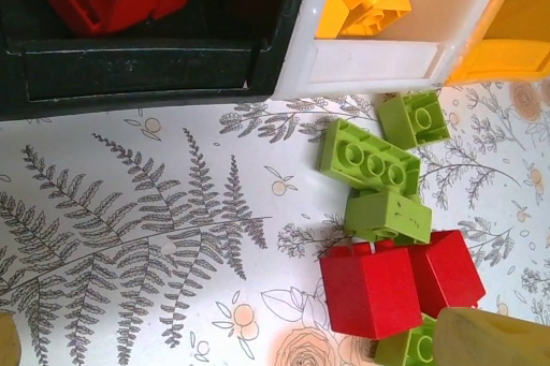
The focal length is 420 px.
(1) If a hand at the photo's centre reaches for the red lego at column 372, row 299, does it go right or left?
(a) left (b) right
Solution: b
(2) To tap the red lego at column 372, row 299 on the edge nearest to the gripper, which edge should the gripper aim for, right or left as seen by the camera?
(a) right (b) left
Solution: b
